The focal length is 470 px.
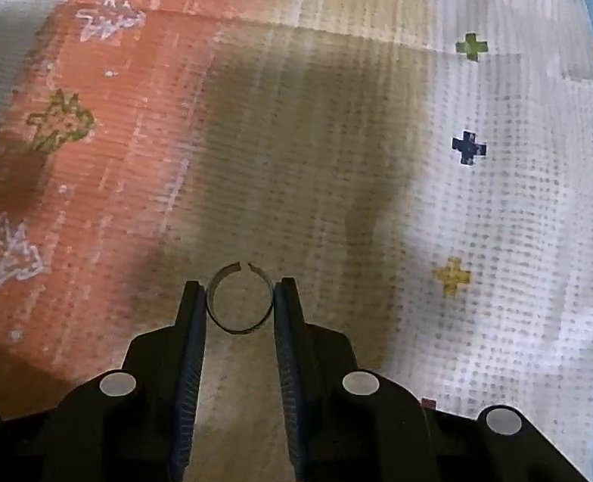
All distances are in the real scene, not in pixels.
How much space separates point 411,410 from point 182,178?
14.4 cm

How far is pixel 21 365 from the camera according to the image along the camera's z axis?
0.16 metres

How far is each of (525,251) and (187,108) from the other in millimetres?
161

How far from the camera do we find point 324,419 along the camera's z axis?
3.14 inches

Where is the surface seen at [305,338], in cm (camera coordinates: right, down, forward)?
(0.2, 2.1, 10.0)

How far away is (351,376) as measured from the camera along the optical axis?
0.281ft

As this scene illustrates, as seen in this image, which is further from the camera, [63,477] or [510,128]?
[510,128]

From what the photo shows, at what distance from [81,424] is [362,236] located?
0.446 ft

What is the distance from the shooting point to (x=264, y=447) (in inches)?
6.29

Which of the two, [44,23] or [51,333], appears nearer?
[51,333]

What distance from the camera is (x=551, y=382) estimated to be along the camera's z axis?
16.4 centimetres

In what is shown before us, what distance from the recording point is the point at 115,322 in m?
0.17

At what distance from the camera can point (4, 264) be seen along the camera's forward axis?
17.6 cm

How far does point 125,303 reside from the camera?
0.17 meters

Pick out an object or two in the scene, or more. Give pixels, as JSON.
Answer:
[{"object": "open silver ring", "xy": [239, 299]}]

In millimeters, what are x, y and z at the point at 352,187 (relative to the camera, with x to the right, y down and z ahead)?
(23, -22, 191)

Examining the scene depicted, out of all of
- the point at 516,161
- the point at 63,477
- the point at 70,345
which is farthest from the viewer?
the point at 516,161

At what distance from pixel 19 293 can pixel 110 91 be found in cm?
10.6
